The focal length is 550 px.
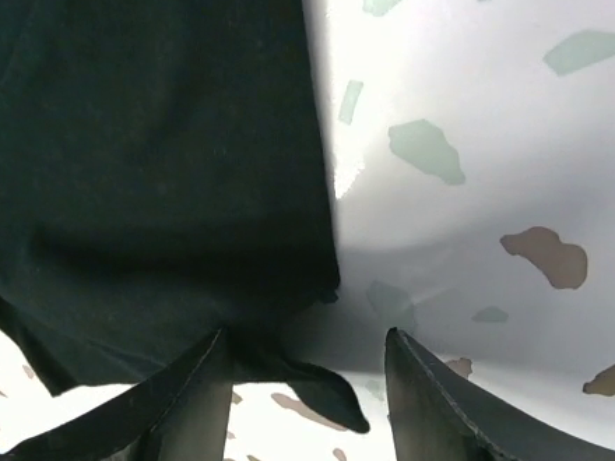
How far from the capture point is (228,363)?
14.0 cm

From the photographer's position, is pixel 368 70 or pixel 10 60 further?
pixel 10 60

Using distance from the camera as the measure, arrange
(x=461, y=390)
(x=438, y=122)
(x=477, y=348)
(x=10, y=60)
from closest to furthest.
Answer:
(x=461, y=390), (x=438, y=122), (x=477, y=348), (x=10, y=60)

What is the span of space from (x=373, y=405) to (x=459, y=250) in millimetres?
65

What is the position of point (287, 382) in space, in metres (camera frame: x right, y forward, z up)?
(-0.006, 0.166, -0.047)

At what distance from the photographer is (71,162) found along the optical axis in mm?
175

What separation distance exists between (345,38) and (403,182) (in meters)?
0.034

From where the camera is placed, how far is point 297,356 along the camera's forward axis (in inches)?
6.79

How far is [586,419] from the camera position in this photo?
134 millimetres

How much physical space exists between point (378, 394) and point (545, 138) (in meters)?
0.091

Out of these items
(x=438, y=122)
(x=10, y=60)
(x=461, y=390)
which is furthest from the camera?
(x=10, y=60)

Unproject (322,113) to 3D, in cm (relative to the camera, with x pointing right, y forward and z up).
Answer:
(0.3, 12.9, 2.7)

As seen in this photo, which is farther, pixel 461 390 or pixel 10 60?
pixel 10 60

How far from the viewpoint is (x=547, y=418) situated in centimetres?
13.9

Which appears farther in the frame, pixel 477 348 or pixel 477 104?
pixel 477 348

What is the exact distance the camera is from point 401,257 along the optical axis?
0.137 m

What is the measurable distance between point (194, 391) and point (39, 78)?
0.373ft

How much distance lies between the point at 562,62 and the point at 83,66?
121 mm

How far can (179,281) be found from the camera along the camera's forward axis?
170 millimetres

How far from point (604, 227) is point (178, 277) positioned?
11.8 centimetres

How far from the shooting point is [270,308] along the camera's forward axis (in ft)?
0.506

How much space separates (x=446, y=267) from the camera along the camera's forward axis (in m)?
0.133

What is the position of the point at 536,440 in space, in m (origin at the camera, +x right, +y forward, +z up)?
(0.030, 0.070, -0.028)
